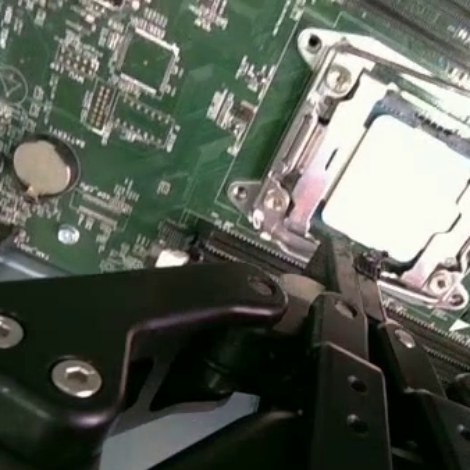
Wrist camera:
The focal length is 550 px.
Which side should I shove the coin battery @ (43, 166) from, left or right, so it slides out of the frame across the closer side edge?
right
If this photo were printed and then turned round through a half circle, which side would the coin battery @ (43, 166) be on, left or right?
right
